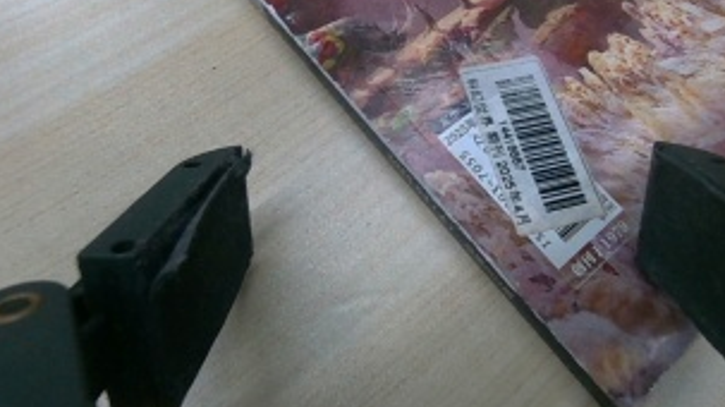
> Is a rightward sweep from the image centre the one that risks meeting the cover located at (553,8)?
yes
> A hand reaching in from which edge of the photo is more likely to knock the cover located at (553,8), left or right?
right
